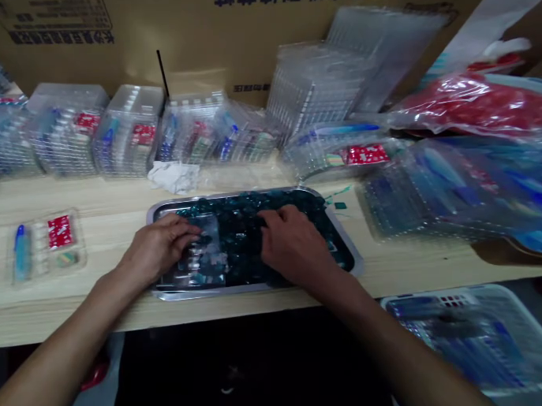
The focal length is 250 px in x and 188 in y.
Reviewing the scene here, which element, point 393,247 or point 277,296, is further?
point 393,247

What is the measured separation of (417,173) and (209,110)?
1.363 feet

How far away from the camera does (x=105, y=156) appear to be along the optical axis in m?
0.38

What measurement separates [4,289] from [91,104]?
1.540 feet

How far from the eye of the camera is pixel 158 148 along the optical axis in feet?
1.39

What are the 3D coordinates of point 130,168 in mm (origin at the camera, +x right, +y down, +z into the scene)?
(-267, -87, 428)

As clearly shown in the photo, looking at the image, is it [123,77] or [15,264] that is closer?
[15,264]

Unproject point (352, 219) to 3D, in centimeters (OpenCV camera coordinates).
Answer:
(12.9, 3.2, 48.1)

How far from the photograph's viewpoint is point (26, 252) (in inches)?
13.34

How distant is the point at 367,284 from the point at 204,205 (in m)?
0.27

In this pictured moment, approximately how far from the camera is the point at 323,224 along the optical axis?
45.2 cm

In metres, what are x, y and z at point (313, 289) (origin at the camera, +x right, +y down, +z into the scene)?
(0.040, 0.120, 0.308)

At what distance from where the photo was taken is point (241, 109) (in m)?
0.49

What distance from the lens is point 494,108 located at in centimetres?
54.9

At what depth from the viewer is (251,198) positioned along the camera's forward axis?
45.9cm

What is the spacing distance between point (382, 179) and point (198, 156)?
1.047 ft

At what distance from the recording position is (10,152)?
35.7 cm

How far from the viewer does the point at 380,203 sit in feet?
1.50

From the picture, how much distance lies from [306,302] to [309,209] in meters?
0.18

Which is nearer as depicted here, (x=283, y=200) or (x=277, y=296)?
(x=277, y=296)

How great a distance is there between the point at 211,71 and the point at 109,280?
593 mm
